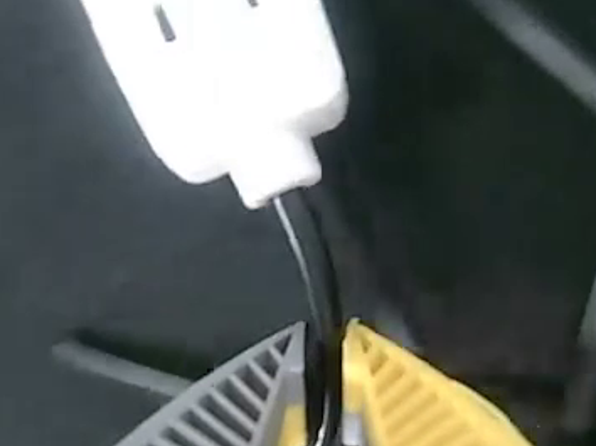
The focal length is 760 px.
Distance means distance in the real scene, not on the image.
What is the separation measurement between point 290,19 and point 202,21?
1.2 cm

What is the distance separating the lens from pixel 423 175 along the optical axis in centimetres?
13.4

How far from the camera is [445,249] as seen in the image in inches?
5.32

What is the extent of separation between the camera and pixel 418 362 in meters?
0.12

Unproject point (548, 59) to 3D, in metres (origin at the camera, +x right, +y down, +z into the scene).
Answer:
(0.041, -0.027, 0.123)

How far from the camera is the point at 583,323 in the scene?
13.1cm

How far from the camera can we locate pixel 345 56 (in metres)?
0.13

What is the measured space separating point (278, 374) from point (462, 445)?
29 millimetres

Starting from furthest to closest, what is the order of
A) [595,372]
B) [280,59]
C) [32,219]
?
[32,219]
[595,372]
[280,59]

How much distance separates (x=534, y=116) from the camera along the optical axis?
0.13m

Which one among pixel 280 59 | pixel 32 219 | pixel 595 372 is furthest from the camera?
pixel 32 219

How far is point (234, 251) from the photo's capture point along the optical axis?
14.6cm

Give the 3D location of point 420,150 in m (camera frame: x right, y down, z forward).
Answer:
(0.021, -0.013, 0.133)

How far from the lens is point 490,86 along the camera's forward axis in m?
0.13

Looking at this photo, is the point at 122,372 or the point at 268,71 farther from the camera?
the point at 122,372

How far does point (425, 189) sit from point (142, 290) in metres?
0.06

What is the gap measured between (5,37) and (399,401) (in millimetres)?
101

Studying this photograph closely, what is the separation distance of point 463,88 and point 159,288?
0.07 m

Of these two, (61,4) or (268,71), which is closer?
(268,71)

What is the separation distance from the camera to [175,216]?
0.15 metres

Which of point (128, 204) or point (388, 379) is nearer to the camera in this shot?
point (388, 379)

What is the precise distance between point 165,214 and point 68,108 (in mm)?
27

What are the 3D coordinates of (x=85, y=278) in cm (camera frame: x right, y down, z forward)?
(-4.2, 1.1, 15.6)
